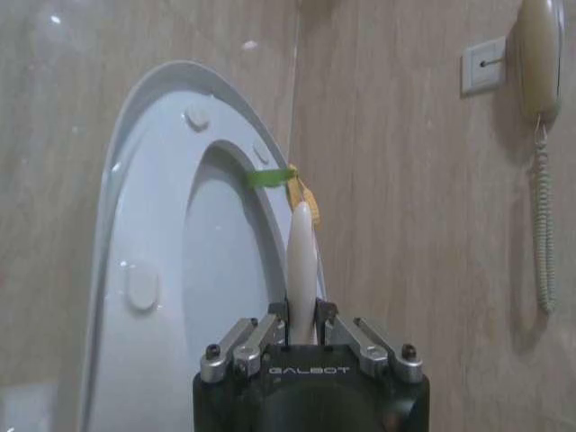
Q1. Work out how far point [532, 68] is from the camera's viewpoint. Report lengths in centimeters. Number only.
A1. 59.6

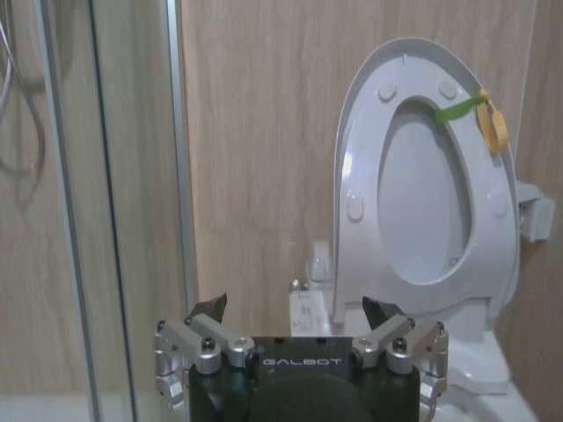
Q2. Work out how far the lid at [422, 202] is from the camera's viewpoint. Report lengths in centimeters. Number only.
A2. 64.8

